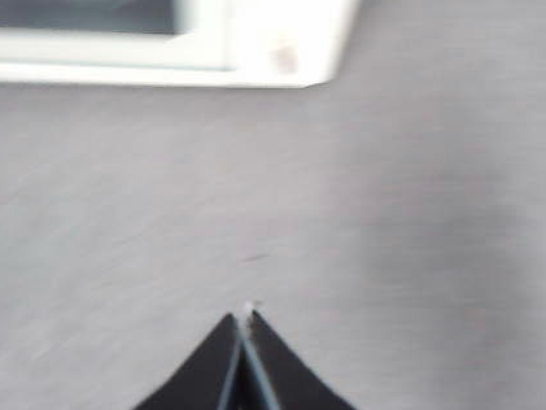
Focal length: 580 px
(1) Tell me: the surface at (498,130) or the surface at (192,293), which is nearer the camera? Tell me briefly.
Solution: The surface at (192,293), it seems.
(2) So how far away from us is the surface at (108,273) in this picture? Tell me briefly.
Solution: 15.2 in, roughly.
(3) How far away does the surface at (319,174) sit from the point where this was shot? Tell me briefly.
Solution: Estimated at 17.1 in.
